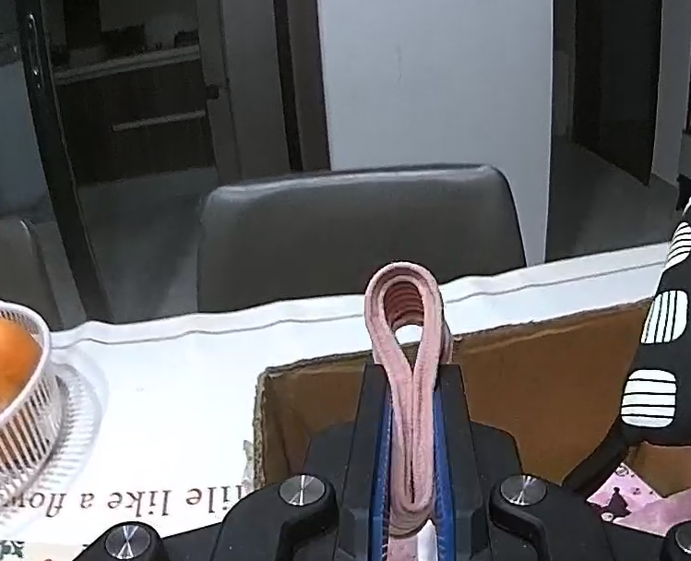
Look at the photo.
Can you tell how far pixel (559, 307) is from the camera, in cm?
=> I'd estimate 54.4 cm.
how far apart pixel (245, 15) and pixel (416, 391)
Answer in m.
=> Just about 1.417 m.
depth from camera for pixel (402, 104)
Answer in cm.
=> Its depth is about 131.5 cm.
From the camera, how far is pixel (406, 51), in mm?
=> The depth is 1253 mm.
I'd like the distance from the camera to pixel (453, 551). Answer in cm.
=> Roughly 7.4 cm.
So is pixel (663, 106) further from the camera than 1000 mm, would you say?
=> yes
